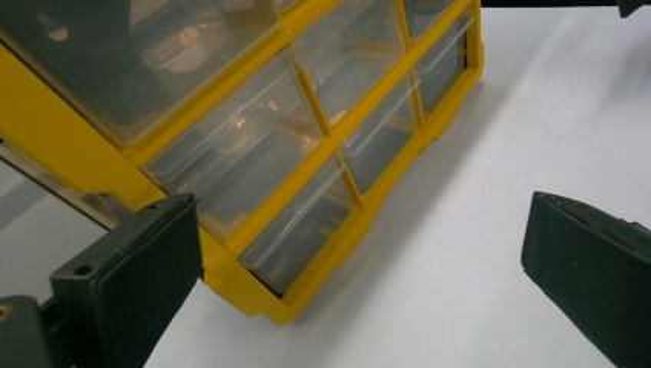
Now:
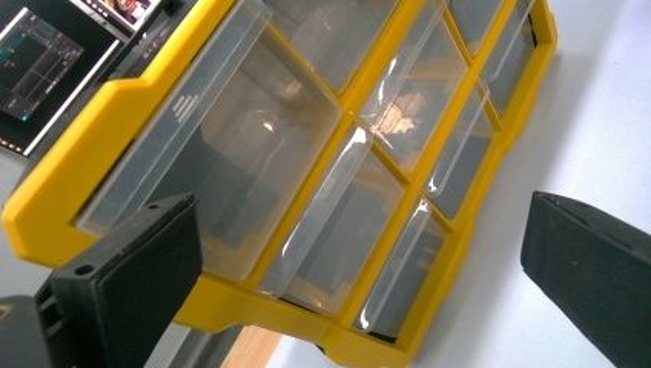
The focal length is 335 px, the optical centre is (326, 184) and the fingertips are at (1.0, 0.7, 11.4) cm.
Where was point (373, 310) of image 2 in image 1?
[260, 253]
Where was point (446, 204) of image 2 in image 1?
[359, 176]
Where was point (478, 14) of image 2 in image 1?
[422, 12]
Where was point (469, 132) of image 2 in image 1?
[393, 110]
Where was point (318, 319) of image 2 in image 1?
[203, 232]
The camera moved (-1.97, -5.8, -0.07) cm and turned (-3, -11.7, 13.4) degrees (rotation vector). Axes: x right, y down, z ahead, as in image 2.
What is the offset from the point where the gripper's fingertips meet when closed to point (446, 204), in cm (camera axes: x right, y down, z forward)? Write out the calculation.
Match in image 1: (359, 176)
Lens distortion: small
Corrected for the turn = (359, 176) rotated by (3, 11.7, -13.4) degrees = (425, 142)
Parallax in y = 142 - 204 = -62 px
Pixels from centre = 142 - 184 = -42 px
Depth = (focal length * move down - pixels from centre * move ahead) / parallax = (335 * (-5.8) - (-42) * (-0.07)) / (-62) = (-1943 - 2.94) / (-62) = -1945.94 / (-62) = 31.4 cm
Right of the camera = (x - centre x) * depth / focal length = (446 - 326) * 31.4 / 335 = 11.2 cm
Down from the camera = (y - centre y) * depth / focal length = (204 - 184) * 31.4 / 335 = 1.9 cm
From the fingertips = (right, down, depth) - fingertips = (11.2, 1.9, 31.4) - (1.0, 0.7, 11.4) = (10.2, 1.2, 20.0) cm
Would closing now pinch that exact spot? no
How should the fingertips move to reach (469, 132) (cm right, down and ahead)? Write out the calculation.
Match in image 1: (393, 110)
Lens distortion: small
Corrected for the turn = (393, 110) rotated by (3, 11.7, -13.4) degrees = (446, 63)
Parallax in y = 63 - 132 = -69 px
Pixels from centre = 63 - 184 = -121 px
Depth = (focal length * move down - pixels from centre * move ahead) / parallax = (335 * (-5.8) - (-121) * (-0.07)) / (-69) = (-1943 - 8.47) / (-69) = -1951.47 / (-69) = 28.3 cm
Right of the camera = (x - centre x) * depth / focal length = (469 - 326) * 28.3 / 335 = 12.1 cm
Down from the camera = (y - centre y) * depth / focal length = (132 - 184) * 28.3 / 335 = -4.4 cm
From the fingertips = (right, down, depth) - fingertips = (12.1, -4.4, 28.3) - (1.0, 0.7, 11.4) = (11.1, -5.1, 16.9) cm
Would closing now pinch that exact spot? no
